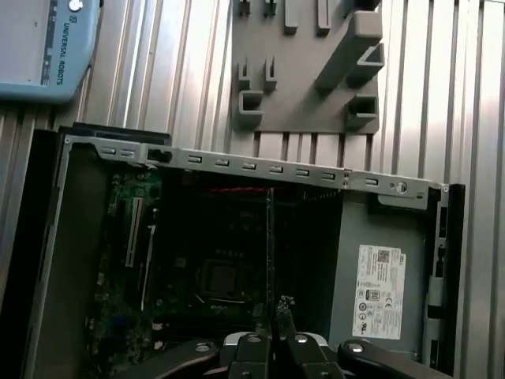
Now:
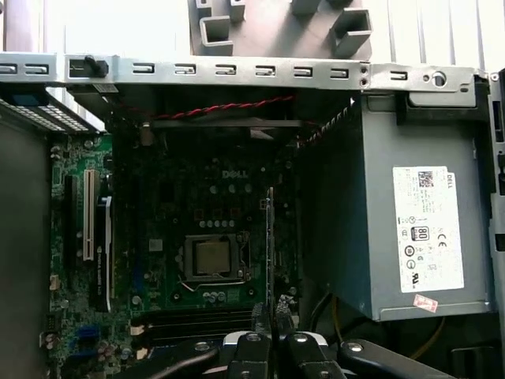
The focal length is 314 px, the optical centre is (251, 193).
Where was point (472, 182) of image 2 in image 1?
[418, 263]
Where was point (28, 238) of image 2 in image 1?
[88, 245]
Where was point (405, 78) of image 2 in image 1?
[376, 184]
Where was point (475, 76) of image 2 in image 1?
[429, 188]
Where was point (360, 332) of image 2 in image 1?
hidden
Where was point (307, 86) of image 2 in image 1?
[304, 182]
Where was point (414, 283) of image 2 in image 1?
[363, 330]
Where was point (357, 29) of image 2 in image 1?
[366, 111]
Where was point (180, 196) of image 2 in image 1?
[204, 226]
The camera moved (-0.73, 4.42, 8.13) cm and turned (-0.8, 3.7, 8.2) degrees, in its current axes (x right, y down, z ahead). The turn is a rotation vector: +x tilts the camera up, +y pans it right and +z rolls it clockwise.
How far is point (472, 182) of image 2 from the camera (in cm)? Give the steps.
In image 1: (418, 263)
Lens distortion: small
Corrected for the turn = (418, 263) rotated by (0.8, -3.7, -8.2) degrees = (400, 234)
Disparity in x = 400 − 472 = -72 px
Pixels from centre = 400 − 251 = 149 px
Depth = (focal length × move right − pixels from centre × move ahead) / disparity = (314 × (-0.73) − 149 × 8.13) / (-72) = (-229.22 − 1211.37) / (-72) = -1440.59 / (-72) = 20.0 cm
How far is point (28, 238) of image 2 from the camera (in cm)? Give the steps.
In image 1: (88, 245)
Lens distortion: small
Corrected for the turn = (88, 245) rotated by (0.8, -3.7, -8.2) degrees = (71, 267)
Disparity in x = 71 − 28 = 43 px
Pixels from centre = 71 − 251 = -180 px
Depth = (focal length × move right − pixels from centre × move ahead) / disparity = (314 × (-0.73) − (-180) × 8.13) / 43 = (-229.22 − (-1463.4)) / 43 = 1234.18 / 43 = 28.7 cm
